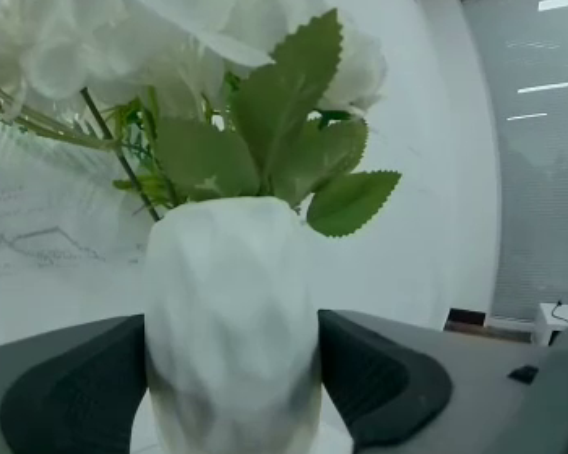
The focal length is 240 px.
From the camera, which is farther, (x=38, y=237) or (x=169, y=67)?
(x=38, y=237)

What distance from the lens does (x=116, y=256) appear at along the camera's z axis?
14.7 cm

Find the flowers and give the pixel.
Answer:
(189, 38)

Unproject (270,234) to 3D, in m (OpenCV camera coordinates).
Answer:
(-0.004, 0.002, 0.073)

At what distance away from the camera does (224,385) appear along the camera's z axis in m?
0.069

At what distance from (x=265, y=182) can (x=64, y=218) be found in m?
0.139

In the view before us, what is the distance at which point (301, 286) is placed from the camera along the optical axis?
0.079m

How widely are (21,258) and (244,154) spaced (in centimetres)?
16.0

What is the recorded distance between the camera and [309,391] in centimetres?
8.2

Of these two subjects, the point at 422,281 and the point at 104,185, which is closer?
the point at 104,185

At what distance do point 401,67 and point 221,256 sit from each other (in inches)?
31.65

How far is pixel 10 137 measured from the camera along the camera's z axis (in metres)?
0.086

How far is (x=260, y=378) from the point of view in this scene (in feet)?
0.234

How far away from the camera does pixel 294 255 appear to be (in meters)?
0.078

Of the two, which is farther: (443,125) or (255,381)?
(443,125)

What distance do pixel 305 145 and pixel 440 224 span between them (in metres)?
0.946

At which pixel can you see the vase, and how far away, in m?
(237, 376), 0.069 m

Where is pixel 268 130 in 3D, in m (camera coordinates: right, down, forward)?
(-0.004, -0.031, 0.075)

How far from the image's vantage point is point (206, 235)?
6.8 centimetres
